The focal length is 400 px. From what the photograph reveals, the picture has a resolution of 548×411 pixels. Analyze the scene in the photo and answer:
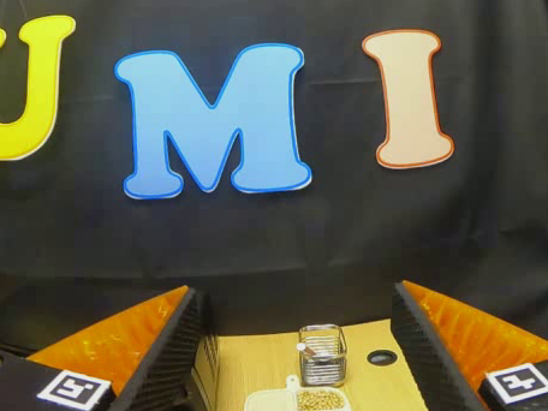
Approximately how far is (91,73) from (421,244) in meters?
0.76

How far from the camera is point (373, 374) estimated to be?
60.5cm

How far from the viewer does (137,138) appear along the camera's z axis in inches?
25.79

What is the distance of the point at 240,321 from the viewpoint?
759 millimetres

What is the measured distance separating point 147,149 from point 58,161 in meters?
0.19

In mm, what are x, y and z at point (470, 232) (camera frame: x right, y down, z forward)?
(432, 86, 783)

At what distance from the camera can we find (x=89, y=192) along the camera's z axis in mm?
672

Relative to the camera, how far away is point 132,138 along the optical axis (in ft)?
2.16

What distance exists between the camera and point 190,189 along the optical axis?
692 millimetres

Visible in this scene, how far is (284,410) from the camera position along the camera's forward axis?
51.5cm

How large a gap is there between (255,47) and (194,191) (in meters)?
0.32

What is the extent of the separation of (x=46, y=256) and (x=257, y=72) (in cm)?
59.6

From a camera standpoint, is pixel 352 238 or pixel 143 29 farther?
pixel 352 238

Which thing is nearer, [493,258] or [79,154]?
[79,154]

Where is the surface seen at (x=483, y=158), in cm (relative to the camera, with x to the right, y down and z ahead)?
(45.6, -9.9, 74.7)

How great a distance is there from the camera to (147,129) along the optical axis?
0.65 metres

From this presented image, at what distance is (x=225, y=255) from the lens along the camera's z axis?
2.380ft

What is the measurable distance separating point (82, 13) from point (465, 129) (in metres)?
0.83

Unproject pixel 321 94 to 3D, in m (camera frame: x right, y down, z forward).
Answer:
(0.088, -0.230, 0.676)

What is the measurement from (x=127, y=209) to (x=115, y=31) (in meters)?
0.38
